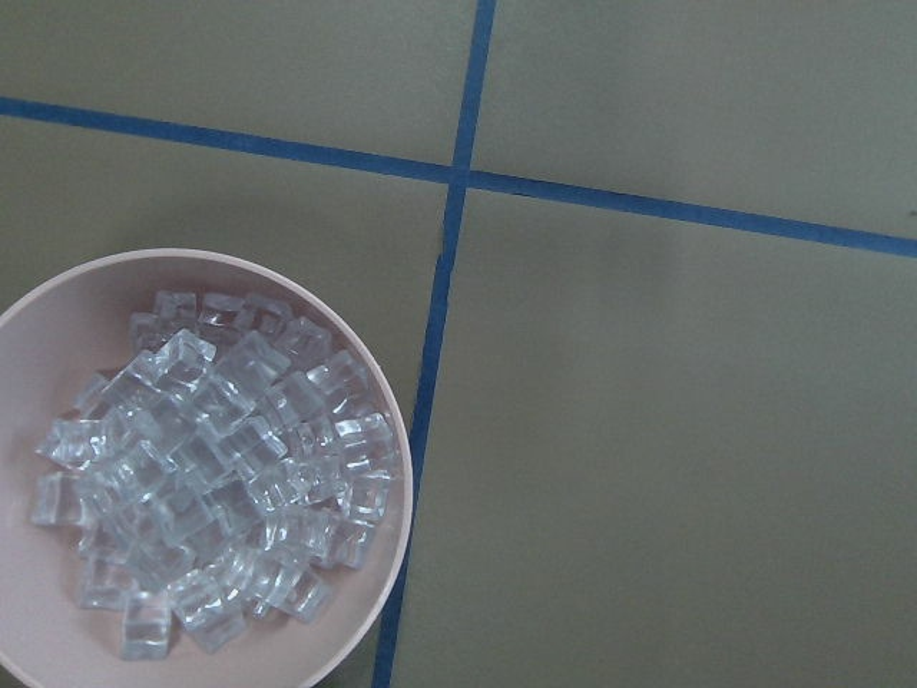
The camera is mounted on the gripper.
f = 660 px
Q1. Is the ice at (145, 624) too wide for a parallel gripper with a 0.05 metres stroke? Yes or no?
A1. No.

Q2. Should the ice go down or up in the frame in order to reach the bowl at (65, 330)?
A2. up

